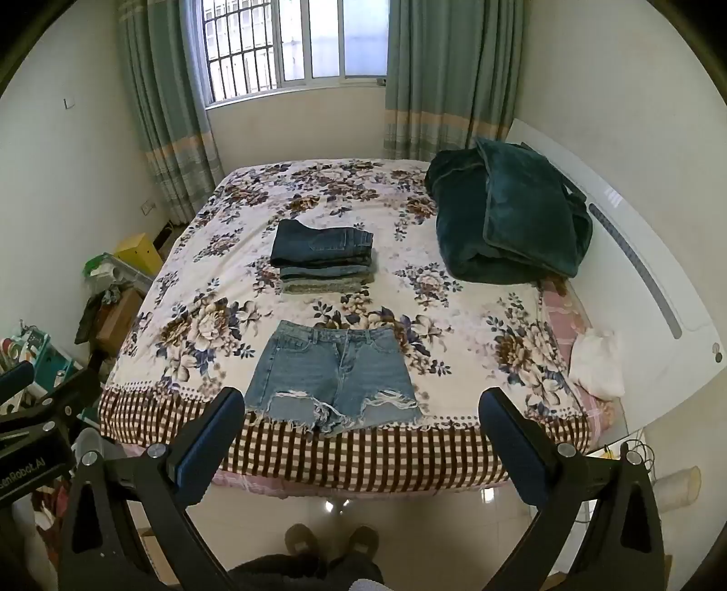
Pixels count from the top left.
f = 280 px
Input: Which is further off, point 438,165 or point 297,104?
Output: point 297,104
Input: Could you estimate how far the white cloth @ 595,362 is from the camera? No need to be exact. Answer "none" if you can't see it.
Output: about 0.7 meters
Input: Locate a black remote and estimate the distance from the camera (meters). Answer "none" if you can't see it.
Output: none
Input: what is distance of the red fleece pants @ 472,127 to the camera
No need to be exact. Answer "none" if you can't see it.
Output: none
